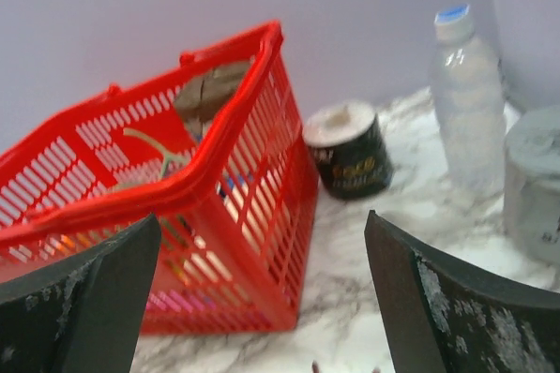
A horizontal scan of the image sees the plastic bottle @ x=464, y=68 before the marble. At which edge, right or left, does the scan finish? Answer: left
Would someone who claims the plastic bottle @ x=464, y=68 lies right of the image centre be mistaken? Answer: no
